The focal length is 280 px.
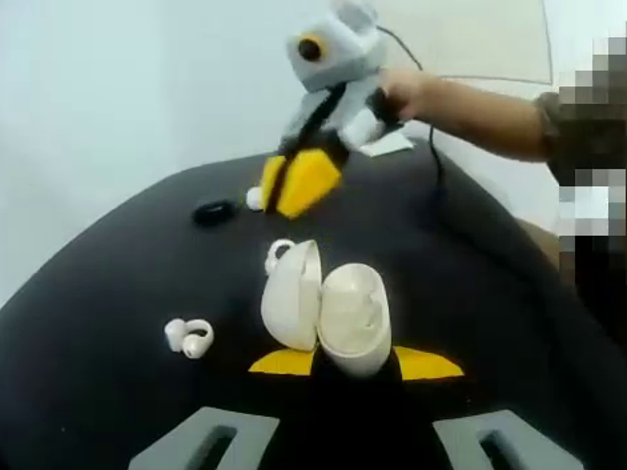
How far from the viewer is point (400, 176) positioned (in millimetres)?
355

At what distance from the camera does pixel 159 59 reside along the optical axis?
0.571m

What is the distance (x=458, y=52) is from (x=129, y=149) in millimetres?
825

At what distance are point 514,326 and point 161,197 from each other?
57.1cm

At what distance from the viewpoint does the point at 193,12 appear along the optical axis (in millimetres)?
509

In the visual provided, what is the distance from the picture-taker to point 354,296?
0.104m

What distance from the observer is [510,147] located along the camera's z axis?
23.2 cm

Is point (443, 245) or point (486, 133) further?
point (486, 133)

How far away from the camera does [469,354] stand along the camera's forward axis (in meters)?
0.108

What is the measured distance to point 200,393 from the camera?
0.386ft

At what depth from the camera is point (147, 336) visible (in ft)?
0.525

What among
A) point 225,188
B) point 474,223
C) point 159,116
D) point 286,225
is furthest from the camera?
point 159,116

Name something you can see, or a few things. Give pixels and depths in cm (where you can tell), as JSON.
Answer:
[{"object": "pale wall", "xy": [123, 49]}, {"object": "small black disc", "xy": [213, 213], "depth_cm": 32.1}, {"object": "black table", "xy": [83, 289]}]

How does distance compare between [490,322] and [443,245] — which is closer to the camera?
[490,322]

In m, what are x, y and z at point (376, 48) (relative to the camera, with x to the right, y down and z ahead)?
(0.045, -0.149, 0.186)

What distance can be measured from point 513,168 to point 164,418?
854mm

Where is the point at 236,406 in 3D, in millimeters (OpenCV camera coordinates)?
(-25, 51, 72)

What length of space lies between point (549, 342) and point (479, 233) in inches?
4.67
